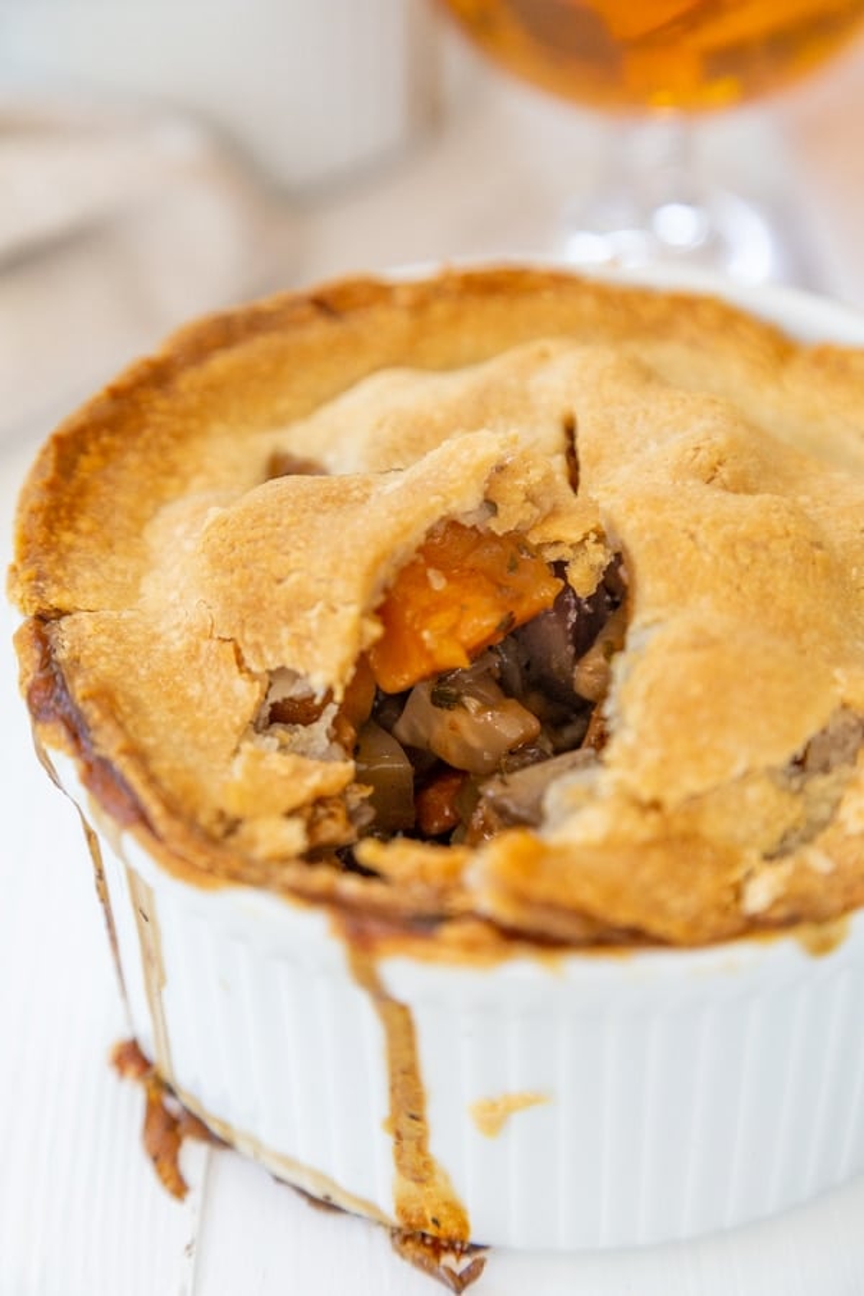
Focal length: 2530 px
Prompt: What is the real-world size of the chopped carrot at (457, 602) at its longest? A rough figure will do.
Response: 24 millimeters

Prompt: What is the real-world size of the diced onion at (465, 723) at its longest? A rough figure will do.
Response: 17 millimeters

Prompt: Judging by the image, how wide do you think the diced onion at (465, 723) is? A rough figure will do.
Response: 12 millimeters

